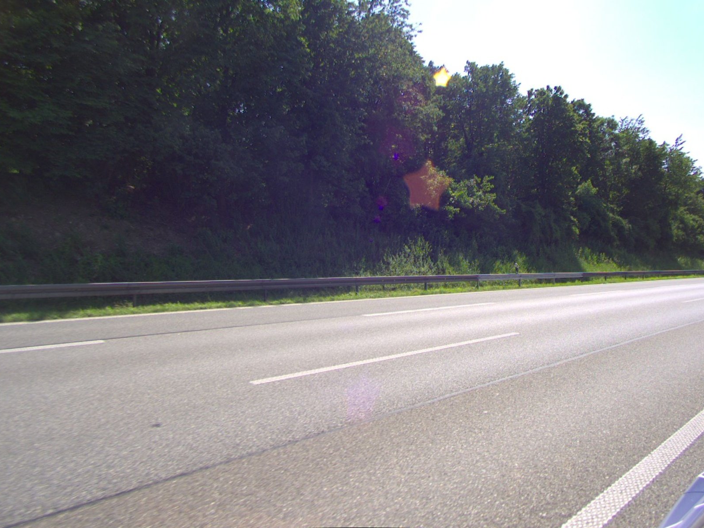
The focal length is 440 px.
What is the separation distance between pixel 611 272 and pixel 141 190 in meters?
31.5

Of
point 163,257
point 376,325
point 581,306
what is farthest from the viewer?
point 163,257

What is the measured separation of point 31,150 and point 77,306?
829 cm

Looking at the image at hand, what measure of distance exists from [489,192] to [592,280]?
29.5ft

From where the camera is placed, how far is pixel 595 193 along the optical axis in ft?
160

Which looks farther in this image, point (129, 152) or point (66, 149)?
point (129, 152)

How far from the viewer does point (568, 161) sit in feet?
133

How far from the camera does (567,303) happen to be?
47.7 ft

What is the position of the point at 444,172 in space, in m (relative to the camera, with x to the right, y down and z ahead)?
(6.47, -6.16, 30.25)

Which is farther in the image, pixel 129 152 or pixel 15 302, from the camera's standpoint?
pixel 129 152

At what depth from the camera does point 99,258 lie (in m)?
14.9

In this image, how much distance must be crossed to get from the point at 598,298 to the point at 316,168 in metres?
15.3

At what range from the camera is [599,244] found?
47.0 meters

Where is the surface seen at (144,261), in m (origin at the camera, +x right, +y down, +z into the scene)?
(-7.60, -0.09, 16.24)

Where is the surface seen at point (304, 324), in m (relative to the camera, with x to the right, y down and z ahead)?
(-1.05, 1.27, 9.63)

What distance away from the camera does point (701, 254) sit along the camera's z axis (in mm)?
66560

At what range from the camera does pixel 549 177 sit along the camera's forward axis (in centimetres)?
4181

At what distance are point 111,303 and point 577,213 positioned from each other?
1716 inches

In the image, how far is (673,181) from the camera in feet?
193

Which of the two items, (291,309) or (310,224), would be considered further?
(310,224)

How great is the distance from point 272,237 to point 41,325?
39.4 feet

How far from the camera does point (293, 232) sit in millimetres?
22634

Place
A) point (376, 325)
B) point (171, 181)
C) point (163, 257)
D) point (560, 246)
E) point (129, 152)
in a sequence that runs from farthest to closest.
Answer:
point (560, 246) → point (171, 181) → point (129, 152) → point (163, 257) → point (376, 325)
